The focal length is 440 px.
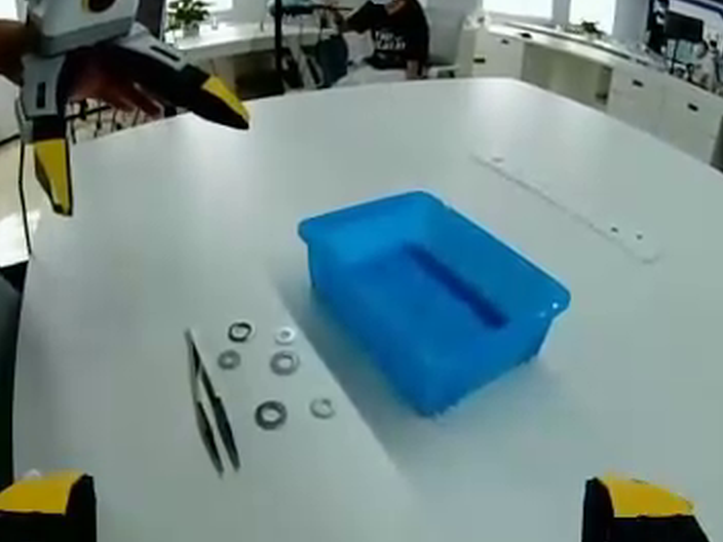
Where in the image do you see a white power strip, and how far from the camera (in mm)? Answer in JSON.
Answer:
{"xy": [565, 208], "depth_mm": 471}

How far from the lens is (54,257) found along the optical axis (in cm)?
37.2

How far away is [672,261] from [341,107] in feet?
2.013

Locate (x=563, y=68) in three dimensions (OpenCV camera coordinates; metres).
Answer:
(1.531, -1.535, 2.778)

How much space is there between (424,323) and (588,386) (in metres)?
0.127

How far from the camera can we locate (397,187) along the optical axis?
493mm

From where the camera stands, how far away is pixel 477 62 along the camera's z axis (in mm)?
3252

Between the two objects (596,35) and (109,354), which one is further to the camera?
(596,35)

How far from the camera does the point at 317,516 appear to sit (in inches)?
7.59

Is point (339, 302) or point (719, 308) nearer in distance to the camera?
point (339, 302)

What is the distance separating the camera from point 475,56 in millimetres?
3241

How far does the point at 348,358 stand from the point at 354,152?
14.52 inches

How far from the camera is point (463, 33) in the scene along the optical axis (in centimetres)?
230.5

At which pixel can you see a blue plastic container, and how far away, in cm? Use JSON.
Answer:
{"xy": [434, 290], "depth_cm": 33.9}

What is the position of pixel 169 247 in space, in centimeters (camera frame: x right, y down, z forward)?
(-18.3, -2.4, 38.7)

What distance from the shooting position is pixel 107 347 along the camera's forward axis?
0.913 feet

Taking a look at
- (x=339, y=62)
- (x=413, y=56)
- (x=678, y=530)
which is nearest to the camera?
(x=678, y=530)

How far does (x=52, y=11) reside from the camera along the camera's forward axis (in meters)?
0.188

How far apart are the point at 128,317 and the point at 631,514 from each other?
1.111ft
